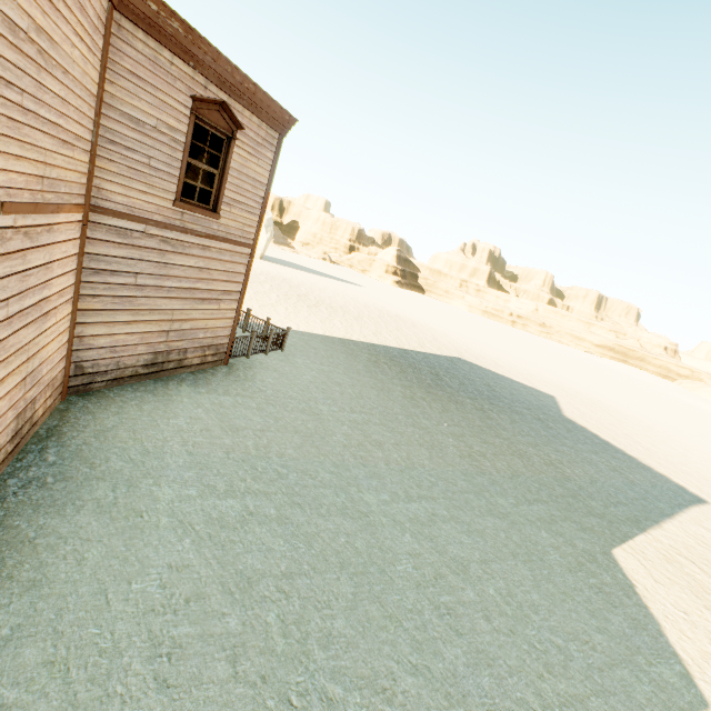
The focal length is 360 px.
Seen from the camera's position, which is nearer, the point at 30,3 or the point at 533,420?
the point at 30,3

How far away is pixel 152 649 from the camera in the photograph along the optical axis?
3.67 metres

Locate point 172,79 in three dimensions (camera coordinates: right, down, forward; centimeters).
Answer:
(-332, -501, 645)

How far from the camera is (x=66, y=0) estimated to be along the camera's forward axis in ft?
13.4

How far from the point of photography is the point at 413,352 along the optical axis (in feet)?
72.0

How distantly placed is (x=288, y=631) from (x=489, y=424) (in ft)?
37.0

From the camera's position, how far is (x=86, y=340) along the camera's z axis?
22.8ft

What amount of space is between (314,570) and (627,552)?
25.7ft

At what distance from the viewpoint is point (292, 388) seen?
36.0ft

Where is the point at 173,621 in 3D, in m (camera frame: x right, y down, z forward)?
(-2.03, 2.97, 3.97)

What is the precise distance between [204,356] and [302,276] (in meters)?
34.5

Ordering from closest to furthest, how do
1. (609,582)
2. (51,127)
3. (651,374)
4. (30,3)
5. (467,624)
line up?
1. (30,3)
2. (51,127)
3. (467,624)
4. (609,582)
5. (651,374)

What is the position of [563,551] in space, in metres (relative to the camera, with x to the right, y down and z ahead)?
(4.45, 4.19, 7.60)

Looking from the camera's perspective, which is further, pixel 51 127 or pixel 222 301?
pixel 222 301

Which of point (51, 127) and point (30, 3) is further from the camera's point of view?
point (51, 127)

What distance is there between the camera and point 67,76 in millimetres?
4461

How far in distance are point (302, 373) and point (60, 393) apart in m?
6.80

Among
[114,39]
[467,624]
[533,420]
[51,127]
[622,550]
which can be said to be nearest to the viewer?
[51,127]

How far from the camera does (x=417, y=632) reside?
4.79 metres

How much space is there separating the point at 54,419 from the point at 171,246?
4.04 m

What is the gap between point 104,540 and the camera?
458 cm

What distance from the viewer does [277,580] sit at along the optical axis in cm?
484

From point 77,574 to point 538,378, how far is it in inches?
1185
